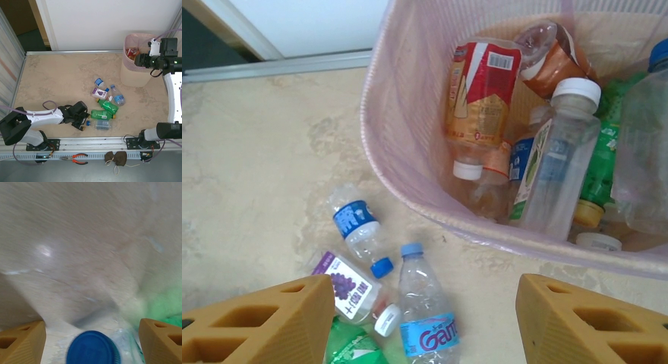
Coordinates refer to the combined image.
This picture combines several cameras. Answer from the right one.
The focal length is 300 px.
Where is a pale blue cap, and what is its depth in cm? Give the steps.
Pixel: (411, 249)
Edge pixels: (400, 250), (422, 247)
Apparent size = √((422 - 400)² + (250 - 247)²) = 22 px
Physical size ≈ 3.1 cm
Depth = focal length × physical size / apparent size = 300 × 3.1 / 22 = 42.3 cm
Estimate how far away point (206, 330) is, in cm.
6.0
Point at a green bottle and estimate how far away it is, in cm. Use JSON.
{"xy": [603, 170], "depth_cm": 26.9}
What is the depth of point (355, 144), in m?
0.547
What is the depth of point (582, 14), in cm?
27.4
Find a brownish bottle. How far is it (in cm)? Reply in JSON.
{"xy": [547, 53], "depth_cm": 27.3}
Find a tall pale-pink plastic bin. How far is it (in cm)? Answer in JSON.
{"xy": [410, 106], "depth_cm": 22.8}
